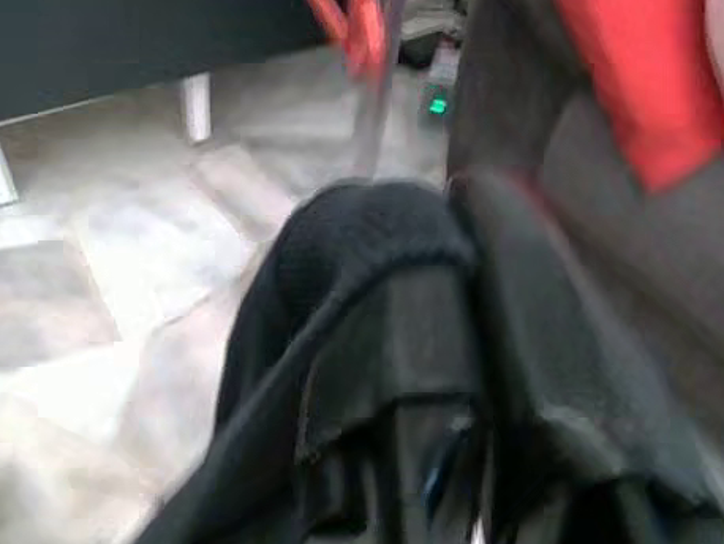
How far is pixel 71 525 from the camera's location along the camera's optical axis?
767 millimetres

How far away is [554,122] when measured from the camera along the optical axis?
86.6 centimetres

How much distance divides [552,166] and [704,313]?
26.4cm

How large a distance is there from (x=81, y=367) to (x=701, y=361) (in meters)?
0.84

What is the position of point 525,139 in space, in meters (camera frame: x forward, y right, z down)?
(0.928, 0.240, -0.194)

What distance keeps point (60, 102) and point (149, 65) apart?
14.5cm

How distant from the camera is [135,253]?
3.448ft

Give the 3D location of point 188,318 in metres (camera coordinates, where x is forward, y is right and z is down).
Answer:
(0.981, -0.265, 0.070)

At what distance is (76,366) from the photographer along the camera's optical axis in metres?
0.90

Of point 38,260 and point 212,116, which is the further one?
point 212,116

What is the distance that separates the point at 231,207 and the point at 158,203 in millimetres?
130

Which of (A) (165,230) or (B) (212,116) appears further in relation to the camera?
(B) (212,116)

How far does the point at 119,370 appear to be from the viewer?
35.65 inches

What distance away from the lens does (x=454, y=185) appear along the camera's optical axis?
85 mm

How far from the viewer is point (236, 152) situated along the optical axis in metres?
1.26

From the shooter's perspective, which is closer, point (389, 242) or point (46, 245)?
point (389, 242)

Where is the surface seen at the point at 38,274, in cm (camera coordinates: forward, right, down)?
(99.3, -50.9, 0.3)

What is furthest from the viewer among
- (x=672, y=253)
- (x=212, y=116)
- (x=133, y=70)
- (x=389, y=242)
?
(x=212, y=116)

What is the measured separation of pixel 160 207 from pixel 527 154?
2.086 feet

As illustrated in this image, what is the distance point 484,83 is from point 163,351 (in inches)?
24.53

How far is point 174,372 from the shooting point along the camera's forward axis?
36.09 inches

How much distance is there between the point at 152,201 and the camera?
1138mm

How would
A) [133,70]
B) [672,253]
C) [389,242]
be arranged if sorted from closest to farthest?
[389,242] → [672,253] → [133,70]
